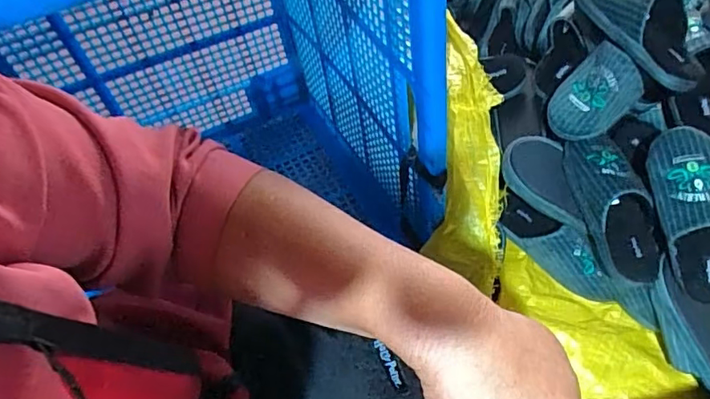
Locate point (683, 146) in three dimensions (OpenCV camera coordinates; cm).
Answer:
(48.7, -7.9, 74.0)

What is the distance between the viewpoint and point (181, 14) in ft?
3.14

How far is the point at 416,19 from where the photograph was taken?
1.916 ft

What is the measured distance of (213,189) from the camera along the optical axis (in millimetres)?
329

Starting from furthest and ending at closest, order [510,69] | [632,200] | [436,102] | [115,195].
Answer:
[510,69], [632,200], [436,102], [115,195]

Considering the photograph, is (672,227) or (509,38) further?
(509,38)

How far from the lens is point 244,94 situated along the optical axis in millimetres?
1131

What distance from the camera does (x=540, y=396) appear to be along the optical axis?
260 millimetres

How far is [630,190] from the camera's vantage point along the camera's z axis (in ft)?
2.40

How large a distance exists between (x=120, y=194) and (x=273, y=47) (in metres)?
0.84

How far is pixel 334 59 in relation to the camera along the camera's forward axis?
91.3cm

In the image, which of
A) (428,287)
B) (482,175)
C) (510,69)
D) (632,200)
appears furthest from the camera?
(510,69)

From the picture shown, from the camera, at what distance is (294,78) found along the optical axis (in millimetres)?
1152

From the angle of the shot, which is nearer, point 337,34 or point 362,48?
point 362,48

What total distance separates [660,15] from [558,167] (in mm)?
264

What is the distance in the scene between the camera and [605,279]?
0.83 meters

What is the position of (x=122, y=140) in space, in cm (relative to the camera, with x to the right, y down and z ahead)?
(-12.2, -3.2, 30.6)

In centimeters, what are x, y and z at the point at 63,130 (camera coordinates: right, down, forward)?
(-14.1, -3.4, 28.6)

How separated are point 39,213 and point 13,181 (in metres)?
0.02

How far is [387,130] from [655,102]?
0.47 meters

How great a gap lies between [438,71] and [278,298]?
1.328 ft

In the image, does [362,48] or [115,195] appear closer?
[115,195]

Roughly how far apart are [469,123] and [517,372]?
66.3cm
